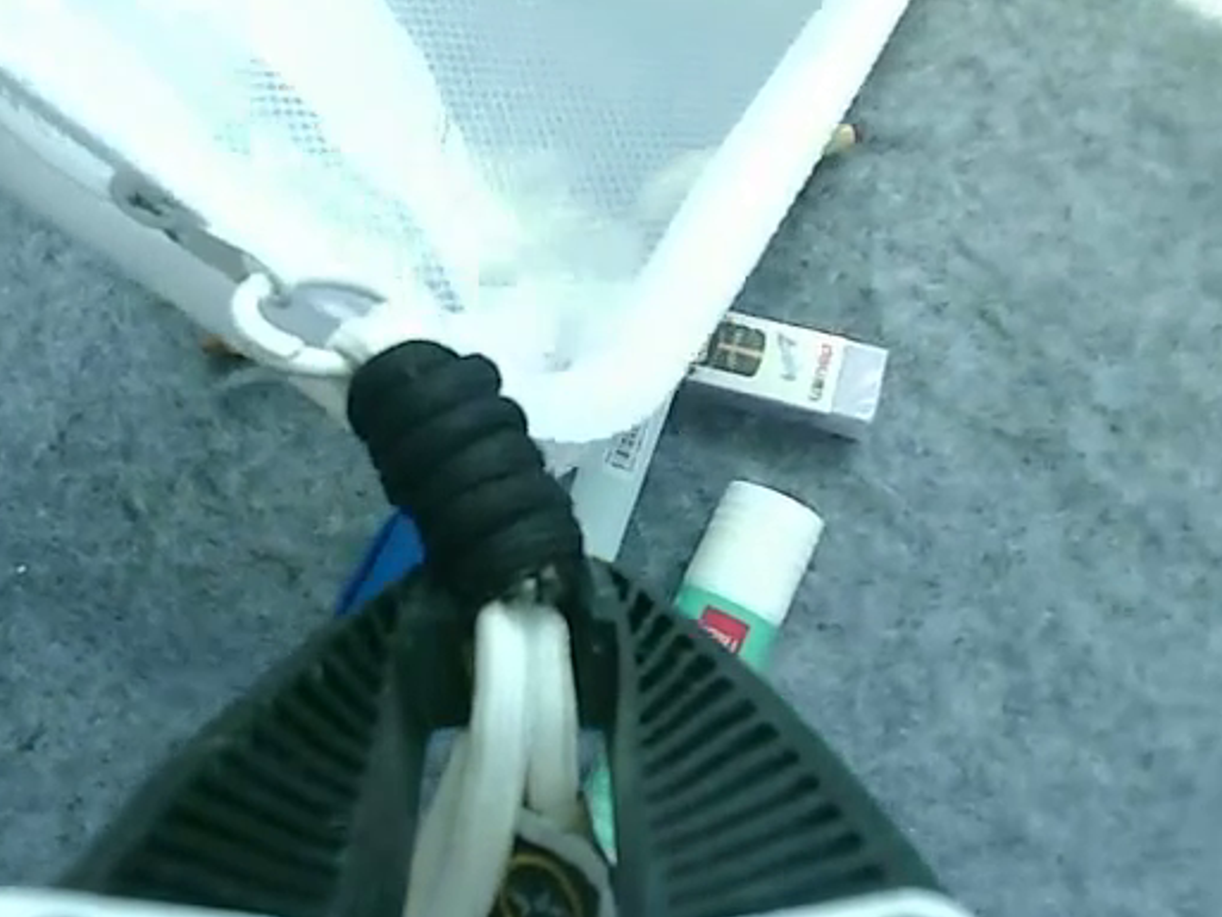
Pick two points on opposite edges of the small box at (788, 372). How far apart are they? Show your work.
Real size ≈ 1.7 cm
Opposite edges: (776, 409), (803, 328)
Apparent size = sqrt((803 - 776)^2 + (409 - 328)^2) = 85 px
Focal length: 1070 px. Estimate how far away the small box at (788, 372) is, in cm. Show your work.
Depth = focal length * real size / apparent size = 1070 * 1.7 / 85 = 21.4 cm
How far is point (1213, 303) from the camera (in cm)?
22.3
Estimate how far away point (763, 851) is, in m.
0.08
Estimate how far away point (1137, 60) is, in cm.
24.0
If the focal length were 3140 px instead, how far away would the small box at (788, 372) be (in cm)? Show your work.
Depth = focal length * real size / apparent size = 3140 * 1.7 / 85 = 62.8 cm
